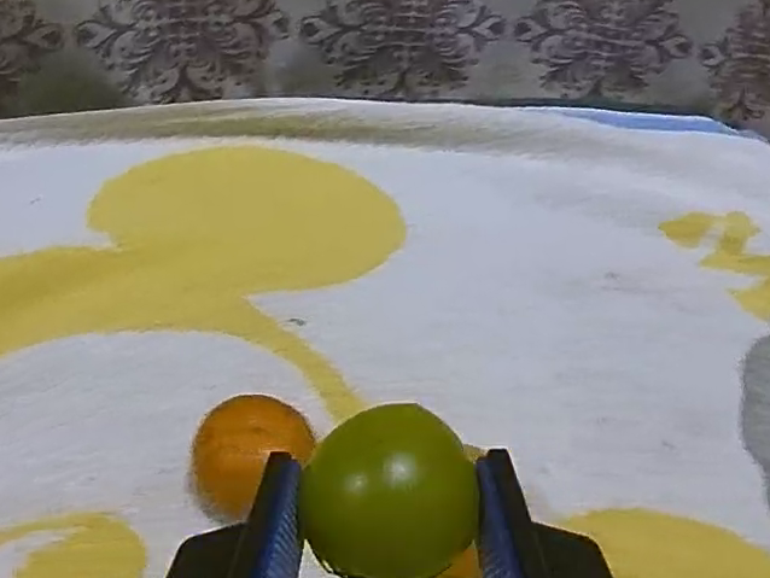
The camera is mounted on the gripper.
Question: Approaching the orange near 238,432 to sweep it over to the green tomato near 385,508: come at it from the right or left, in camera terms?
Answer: left

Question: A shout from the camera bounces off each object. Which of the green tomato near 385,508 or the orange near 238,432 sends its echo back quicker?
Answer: the green tomato

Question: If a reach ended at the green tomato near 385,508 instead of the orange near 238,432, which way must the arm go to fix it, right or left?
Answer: left

